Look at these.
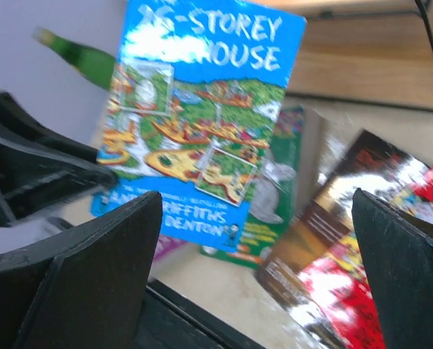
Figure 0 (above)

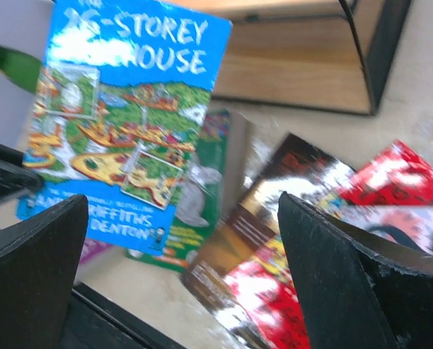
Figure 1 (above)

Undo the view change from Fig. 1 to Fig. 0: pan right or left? right
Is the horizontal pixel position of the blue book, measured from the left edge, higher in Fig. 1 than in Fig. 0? no
